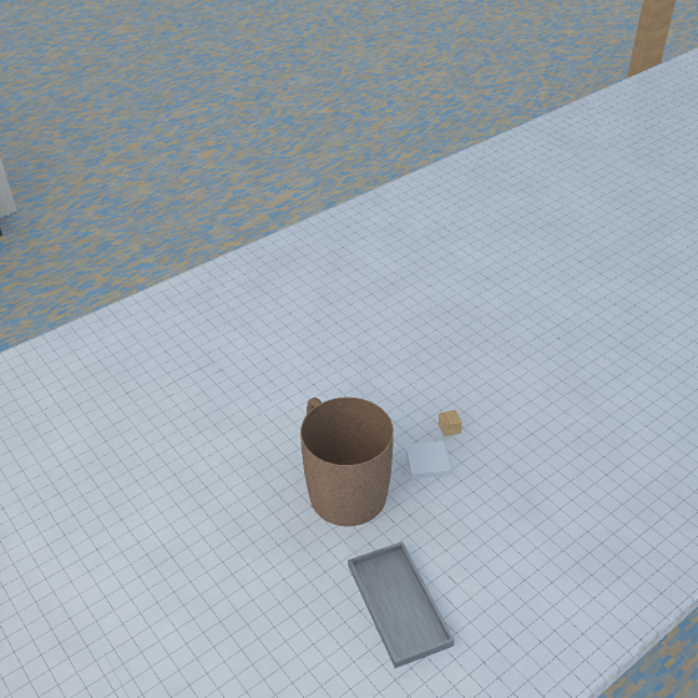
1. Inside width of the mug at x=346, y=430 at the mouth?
approx. 0.095 metres
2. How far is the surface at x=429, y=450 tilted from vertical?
approx. 90°
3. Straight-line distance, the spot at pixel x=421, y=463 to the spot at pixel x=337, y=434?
approx. 0.108 metres
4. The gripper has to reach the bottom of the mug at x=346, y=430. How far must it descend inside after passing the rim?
approx. 0.099 metres
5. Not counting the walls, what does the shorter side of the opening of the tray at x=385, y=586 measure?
approx. 0.056 metres
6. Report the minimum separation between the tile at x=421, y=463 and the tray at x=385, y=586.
approx. 0.096 metres
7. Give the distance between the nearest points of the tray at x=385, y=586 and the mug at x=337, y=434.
approx. 0.043 metres
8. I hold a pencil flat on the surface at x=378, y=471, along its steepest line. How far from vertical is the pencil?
approx. 1°
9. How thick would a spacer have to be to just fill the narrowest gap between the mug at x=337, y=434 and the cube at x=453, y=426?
approx. 0.098 metres
